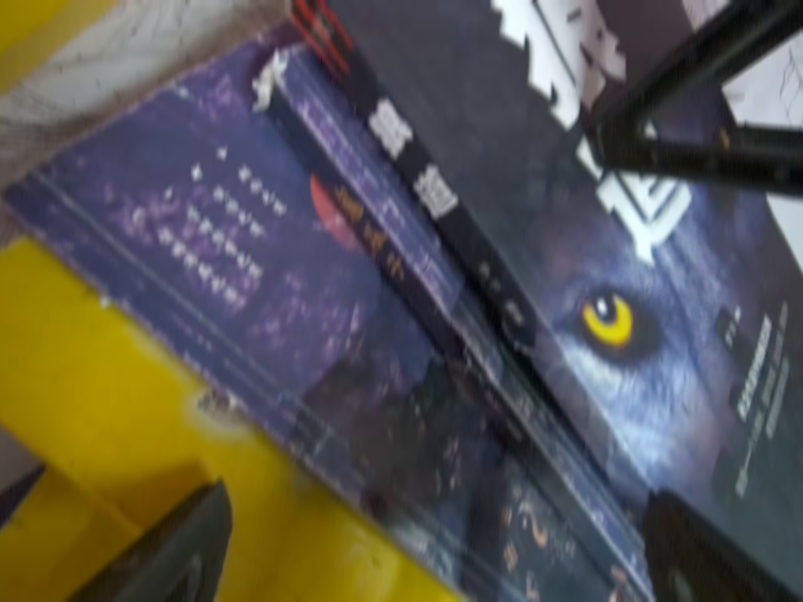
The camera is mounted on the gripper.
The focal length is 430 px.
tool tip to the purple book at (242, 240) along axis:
40 millimetres
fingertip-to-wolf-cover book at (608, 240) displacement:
right by 55 millimetres, up by 36 millimetres, forward by 59 millimetres
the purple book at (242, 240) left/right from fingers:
left by 47 millimetres
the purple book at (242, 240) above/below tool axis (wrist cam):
up by 45 millimetres
